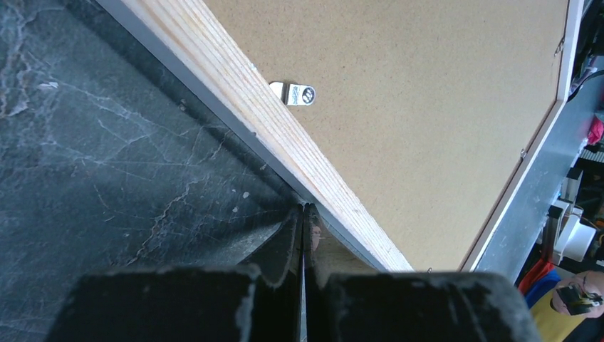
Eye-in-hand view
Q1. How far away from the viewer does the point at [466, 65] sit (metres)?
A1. 0.216 m from the camera.

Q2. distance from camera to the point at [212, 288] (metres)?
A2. Somewhere near 0.032 m.

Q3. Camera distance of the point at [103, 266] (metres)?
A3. Approximately 0.100 m.

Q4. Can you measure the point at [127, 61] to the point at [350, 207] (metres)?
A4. 0.113 m or so.

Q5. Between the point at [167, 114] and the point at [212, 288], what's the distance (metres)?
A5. The distance is about 0.080 m.

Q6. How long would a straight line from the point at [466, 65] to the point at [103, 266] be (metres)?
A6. Approximately 0.238 m.

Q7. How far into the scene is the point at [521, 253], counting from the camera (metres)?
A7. Maybe 0.682 m.

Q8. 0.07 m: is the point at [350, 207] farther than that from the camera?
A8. yes

